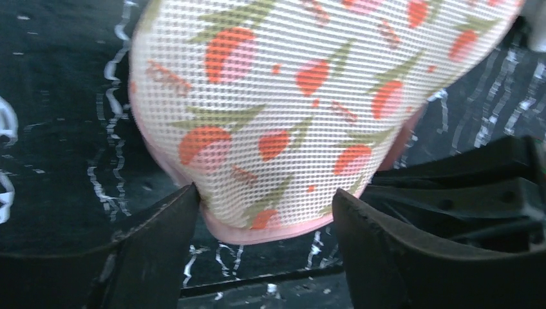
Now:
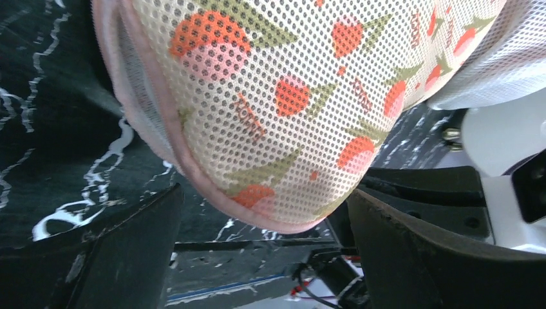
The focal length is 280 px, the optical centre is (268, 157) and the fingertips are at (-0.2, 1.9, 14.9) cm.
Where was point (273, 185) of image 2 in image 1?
[274, 206]
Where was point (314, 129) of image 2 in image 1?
[301, 156]
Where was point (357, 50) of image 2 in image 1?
[327, 80]
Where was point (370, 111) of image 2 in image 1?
[356, 121]
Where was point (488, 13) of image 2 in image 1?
out of view
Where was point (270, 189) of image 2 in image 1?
[272, 210]
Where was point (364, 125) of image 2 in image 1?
[353, 135]
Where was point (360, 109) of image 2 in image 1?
[345, 123]
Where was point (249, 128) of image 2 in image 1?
[245, 181]
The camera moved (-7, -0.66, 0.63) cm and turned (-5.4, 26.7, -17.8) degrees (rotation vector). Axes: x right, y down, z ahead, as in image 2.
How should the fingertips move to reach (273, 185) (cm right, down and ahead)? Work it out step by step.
In image 1: (274, 206)
Lens distortion: small
Without the rotation = (274, 206) rotated by (5.4, -26.7, 17.8) degrees = (124, 161)
Disparity in x = 124 - 273 = -149 px
Pixels from centre = 124 - 268 = -144 px
Depth = (focal length * move right - pixels from centre * move ahead) / disparity = (280 * (-7) - (-144) * 0.63) / (-149) = (-1960 - (-90.72)) / (-149) = -1869.28 / (-149) = 12.5 cm
Right of the camera = (x - centre x) * depth / focal length = (273 - 268) * 12.5 / 280 = 0.2 cm
Down from the camera = (y - centre y) * depth / focal length = (185 - 157) * 12.5 / 280 = 1.2 cm
Offset = (right, down, depth) - fingertips = (0.2, 1.2, 12.5) - (-0.2, 1.9, 14.9) = (0.4, -0.7, -2.4) cm
Would the fingertips close on that exact spot? no
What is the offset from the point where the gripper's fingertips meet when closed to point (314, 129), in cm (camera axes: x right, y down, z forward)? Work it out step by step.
In image 1: (301, 156)
Lens distortion: small
Without the rotation = (301, 156) rotated by (5.4, -26.7, 17.8) degrees = (171, 118)
Disparity in x = 171 - 314 = -143 px
Pixels from centre = 171 - 268 = -97 px
Depth = (focal length * move right - pixels from centre * move ahead) / disparity = (280 * (-7) - (-97) * 0.63) / (-143) = (-1960 - (-61.11)) / (-143) = -1898.89 / (-143) = 13.3 cm
Right of the camera = (x - centre x) * depth / focal length = (314 - 268) * 13.3 / 280 = 2.2 cm
Down from the camera = (y - centre y) * depth / focal length = (129 - 157) * 13.3 / 280 = -1.3 cm
Offset = (right, down, depth) - fingertips = (2.2, -1.3, 13.3) - (-0.2, 1.9, 14.9) = (2.4, -3.2, -1.6) cm
Would the fingertips close on that exact spot? no
